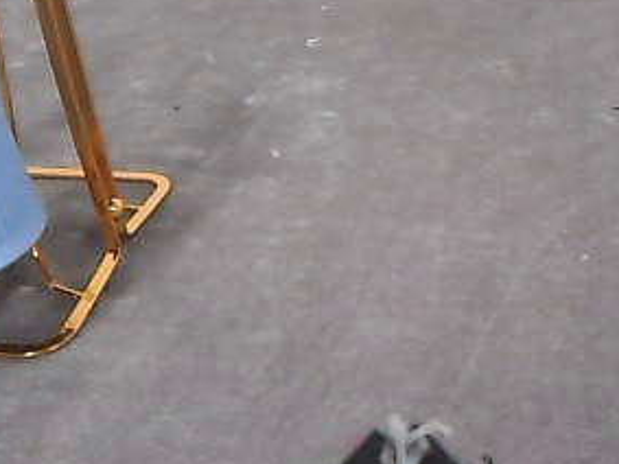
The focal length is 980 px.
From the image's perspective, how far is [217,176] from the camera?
453 mm

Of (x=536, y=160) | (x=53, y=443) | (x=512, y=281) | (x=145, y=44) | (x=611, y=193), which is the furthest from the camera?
(x=145, y=44)

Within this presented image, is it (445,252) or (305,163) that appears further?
(305,163)

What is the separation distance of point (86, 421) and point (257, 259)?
100 millimetres

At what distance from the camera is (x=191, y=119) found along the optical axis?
507mm

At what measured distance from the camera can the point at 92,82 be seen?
22.05 inches

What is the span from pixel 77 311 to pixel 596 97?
10.89 inches

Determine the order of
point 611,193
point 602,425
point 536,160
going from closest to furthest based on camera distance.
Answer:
point 602,425 → point 611,193 → point 536,160

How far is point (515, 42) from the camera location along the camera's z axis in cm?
55.9

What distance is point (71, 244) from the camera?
414mm

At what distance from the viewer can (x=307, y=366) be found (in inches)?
13.03

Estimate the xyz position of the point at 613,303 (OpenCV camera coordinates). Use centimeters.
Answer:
(10.8, 2.5, 34.3)

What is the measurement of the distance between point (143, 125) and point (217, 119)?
37 millimetres

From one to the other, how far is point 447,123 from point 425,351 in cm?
17.8

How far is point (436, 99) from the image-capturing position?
50.4cm

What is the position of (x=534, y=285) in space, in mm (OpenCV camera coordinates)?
(83, 20, 357)

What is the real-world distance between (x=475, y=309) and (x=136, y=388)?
12.0cm

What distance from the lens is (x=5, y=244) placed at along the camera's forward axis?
327 millimetres

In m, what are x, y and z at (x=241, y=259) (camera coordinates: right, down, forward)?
(-0.026, 0.011, 0.392)

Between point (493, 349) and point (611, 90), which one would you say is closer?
point (493, 349)

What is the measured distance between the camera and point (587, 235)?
0.383m

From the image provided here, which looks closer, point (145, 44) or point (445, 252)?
point (445, 252)

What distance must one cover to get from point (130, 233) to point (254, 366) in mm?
104
